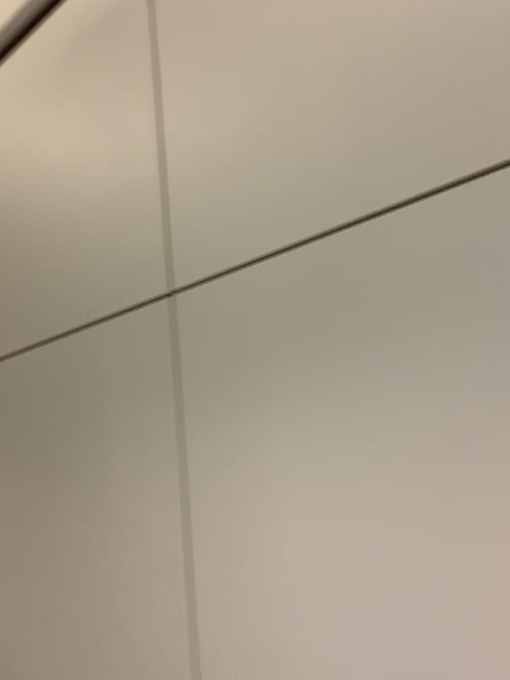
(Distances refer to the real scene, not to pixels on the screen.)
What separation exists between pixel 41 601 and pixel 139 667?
0.43m

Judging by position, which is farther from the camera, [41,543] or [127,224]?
[41,543]

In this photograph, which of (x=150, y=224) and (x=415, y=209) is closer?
(x=415, y=209)

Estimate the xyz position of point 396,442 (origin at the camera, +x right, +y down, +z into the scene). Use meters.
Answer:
(0.20, 0.14, 1.19)

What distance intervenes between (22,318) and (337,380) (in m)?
1.15

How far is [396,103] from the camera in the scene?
1.23 metres

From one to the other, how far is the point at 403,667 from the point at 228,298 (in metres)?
0.68

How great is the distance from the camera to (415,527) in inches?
45.8

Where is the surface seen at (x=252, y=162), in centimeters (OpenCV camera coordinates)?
(-1, -32, 148)

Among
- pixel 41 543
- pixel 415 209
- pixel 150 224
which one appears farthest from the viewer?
pixel 41 543

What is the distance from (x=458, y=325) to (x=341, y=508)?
34 centimetres

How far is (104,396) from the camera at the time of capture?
5.99 ft

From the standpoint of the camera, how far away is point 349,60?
1313 millimetres

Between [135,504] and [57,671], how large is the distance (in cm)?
50

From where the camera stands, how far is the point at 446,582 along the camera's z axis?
3.67ft

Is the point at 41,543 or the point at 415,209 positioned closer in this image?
the point at 415,209

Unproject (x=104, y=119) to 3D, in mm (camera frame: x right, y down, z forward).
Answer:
(-350, -511, 1895)

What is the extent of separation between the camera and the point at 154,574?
64.8 inches

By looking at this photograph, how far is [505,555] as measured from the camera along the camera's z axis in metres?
1.06

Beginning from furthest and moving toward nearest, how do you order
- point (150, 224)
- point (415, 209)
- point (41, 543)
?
point (41, 543), point (150, 224), point (415, 209)

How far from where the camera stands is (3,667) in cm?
212

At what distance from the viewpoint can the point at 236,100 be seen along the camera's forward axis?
1.53m

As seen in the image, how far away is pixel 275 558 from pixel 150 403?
45 centimetres
